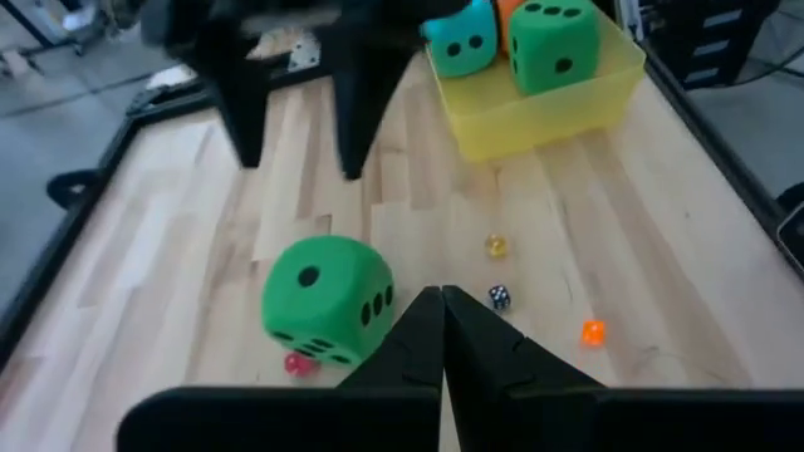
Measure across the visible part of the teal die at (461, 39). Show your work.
Real span: about 8.2 cm
Edge pixels: (430, 49), (495, 30)
Span in pixels = sqrt((495 - 430)^2 + (49 - 30)^2) = 68 px
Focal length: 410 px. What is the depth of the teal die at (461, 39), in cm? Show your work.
Distance from the camera = focal length * real span / span in pixels = 410 * 8.2 / 68 = 49.4 cm
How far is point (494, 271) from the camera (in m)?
0.349
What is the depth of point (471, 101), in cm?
49.1
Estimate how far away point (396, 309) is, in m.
0.351
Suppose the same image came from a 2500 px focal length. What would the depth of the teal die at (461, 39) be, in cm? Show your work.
Distance from the camera = focal length * real span / span in pixels = 2500 * 8.2 / 68 = 301.5 cm
